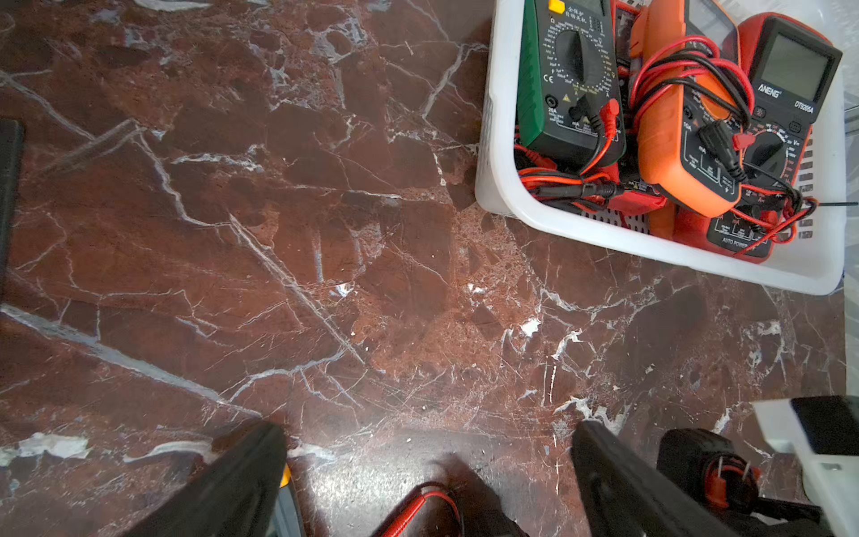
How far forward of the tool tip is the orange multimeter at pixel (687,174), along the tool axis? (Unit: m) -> 0.137 meters
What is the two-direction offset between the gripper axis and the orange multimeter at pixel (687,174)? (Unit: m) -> 0.168 meters right and 0.050 meters up
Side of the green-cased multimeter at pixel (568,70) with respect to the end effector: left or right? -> Right
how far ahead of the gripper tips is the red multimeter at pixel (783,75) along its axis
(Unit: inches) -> 8.9 inches
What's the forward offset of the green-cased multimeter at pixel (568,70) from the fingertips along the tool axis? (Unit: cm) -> 18.7 centimeters
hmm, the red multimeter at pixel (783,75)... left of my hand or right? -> Right
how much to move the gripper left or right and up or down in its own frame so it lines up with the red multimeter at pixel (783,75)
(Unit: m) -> 0.294 meters right and 0.108 meters up
